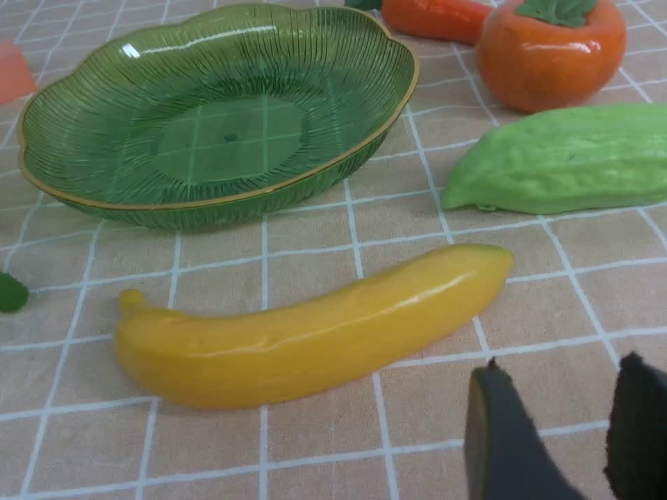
Where along the depth axis is pixel (586, 160), counting from the camera? Answer: I'd estimate 12.0 inches.
Where along the depth axis is pixel (626, 204), counting from the camera? Answer: I'd estimate 12.8 inches.
Where along the depth axis is pixel (363, 179), counting from the camera? Answer: I'd estimate 14.8 inches.
